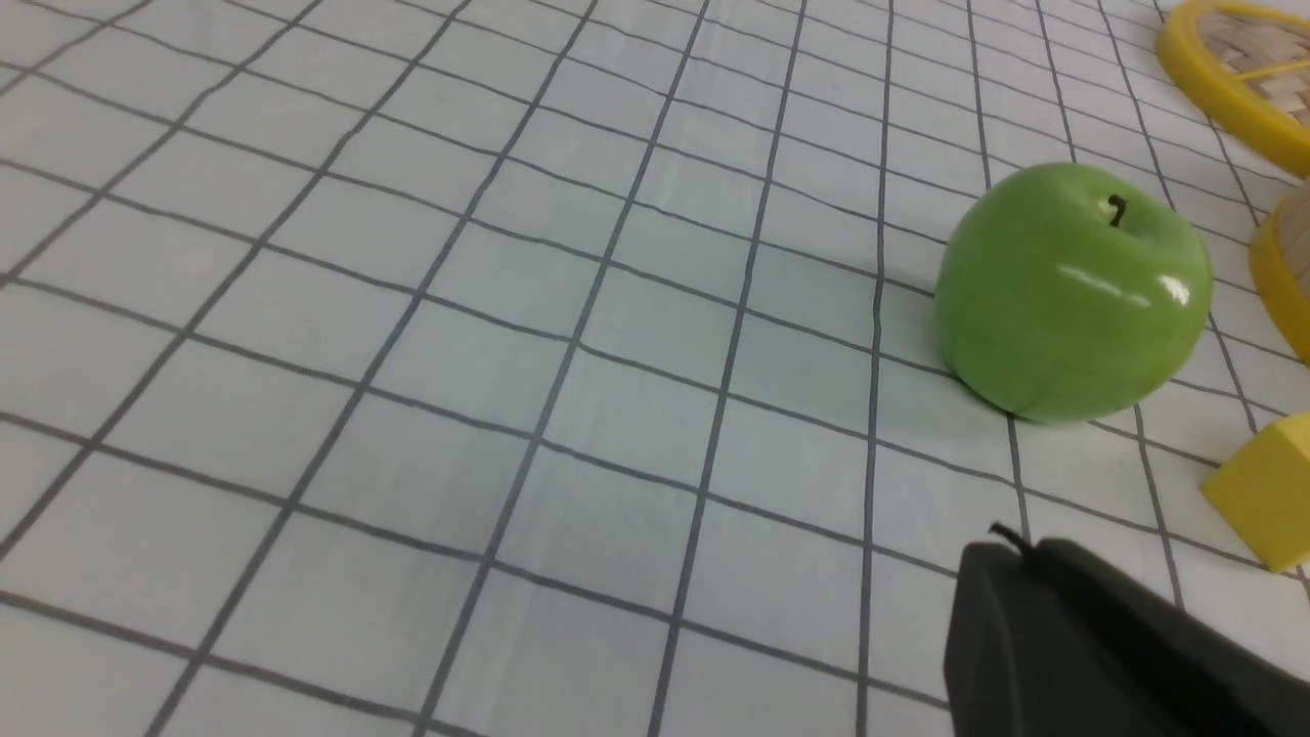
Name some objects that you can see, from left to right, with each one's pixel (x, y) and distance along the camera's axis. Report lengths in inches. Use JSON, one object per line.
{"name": "green apple", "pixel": [1066, 291], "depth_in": 10.7}
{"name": "yellow block", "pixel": [1263, 492], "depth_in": 11.6}

